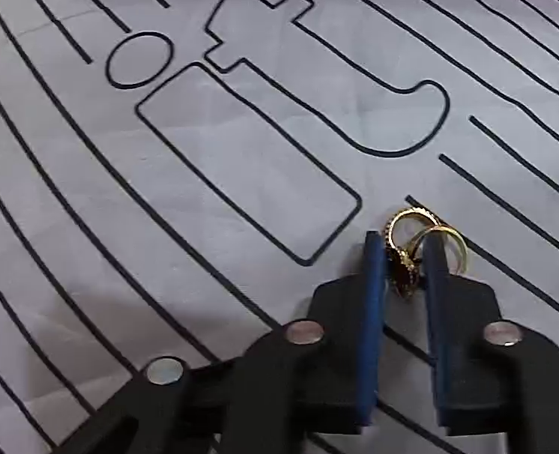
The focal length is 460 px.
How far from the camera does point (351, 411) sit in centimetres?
7.3

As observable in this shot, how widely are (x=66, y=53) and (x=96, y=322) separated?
9.6cm

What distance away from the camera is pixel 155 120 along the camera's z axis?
14.4 centimetres

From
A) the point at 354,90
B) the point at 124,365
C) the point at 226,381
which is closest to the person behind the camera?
the point at 226,381

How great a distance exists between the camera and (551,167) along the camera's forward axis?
0.452 ft

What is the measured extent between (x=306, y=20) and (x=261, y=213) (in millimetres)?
75

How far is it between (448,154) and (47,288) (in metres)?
0.133

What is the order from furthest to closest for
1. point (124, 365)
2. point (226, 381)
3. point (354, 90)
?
point (354, 90) → point (124, 365) → point (226, 381)

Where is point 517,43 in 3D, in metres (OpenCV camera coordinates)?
(0.093, -0.072, 0.154)

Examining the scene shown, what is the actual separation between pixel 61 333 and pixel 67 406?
0.021m

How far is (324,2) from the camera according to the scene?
0.160 meters

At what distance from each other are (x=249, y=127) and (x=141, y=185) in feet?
0.128

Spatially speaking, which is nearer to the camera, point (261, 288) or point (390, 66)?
point (261, 288)

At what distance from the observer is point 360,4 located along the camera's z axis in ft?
0.522

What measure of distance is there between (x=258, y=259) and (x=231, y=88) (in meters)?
0.057

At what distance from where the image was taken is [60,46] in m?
0.153

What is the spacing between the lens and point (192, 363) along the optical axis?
0.400 feet

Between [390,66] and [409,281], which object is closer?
[409,281]

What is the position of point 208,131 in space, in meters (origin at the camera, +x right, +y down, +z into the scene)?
(-0.023, -0.029, 0.143)

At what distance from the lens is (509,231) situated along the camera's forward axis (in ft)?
0.432

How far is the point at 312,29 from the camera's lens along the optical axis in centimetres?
15.5

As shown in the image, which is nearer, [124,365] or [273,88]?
[124,365]

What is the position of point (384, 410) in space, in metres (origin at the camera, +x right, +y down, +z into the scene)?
(0.025, 0.051, 0.118)
